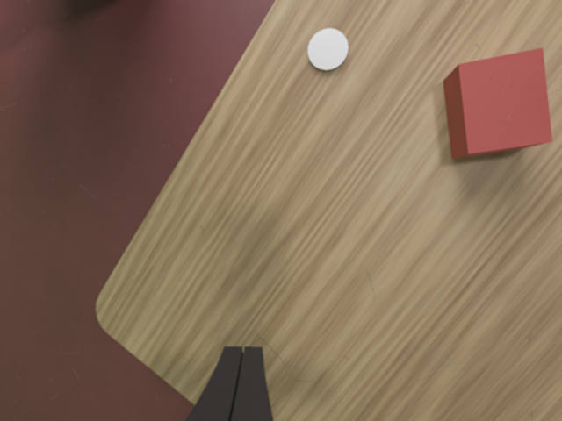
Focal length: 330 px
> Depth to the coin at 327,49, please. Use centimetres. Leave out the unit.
14.8
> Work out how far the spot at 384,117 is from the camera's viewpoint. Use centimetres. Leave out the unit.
14.8
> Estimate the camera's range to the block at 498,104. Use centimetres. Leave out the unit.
12.1
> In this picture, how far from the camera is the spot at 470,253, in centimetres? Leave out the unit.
14.5
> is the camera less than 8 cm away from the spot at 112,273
nope
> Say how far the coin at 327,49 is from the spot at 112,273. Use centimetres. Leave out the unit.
15.9
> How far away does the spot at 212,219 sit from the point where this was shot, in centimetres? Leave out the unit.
16.6
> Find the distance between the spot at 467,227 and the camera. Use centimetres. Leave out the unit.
14.4
